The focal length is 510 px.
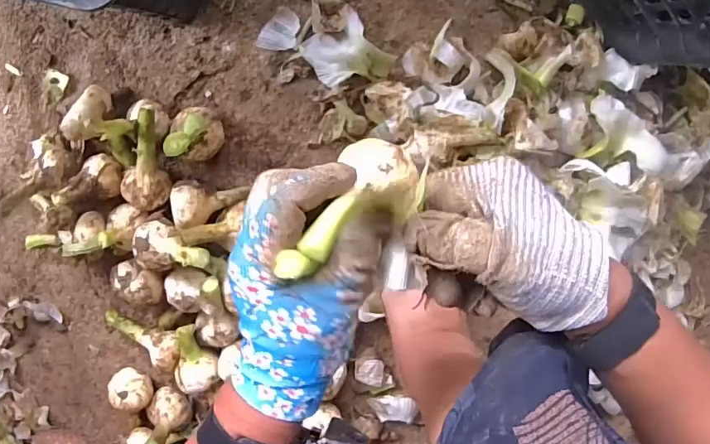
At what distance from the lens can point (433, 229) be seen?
0.773 feet

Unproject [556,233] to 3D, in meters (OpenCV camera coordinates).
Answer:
(0.096, 0.002, 0.230)

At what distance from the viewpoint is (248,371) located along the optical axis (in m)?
0.261

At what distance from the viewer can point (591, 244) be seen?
24.0cm

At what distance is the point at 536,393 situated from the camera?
0.774 feet

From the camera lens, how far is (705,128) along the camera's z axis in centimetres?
43.9

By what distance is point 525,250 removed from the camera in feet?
0.738

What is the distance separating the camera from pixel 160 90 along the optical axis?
1.496 feet

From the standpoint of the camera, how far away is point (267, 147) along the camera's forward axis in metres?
0.477

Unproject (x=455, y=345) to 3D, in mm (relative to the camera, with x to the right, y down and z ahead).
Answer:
(90, 105, 433)

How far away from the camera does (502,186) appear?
238mm
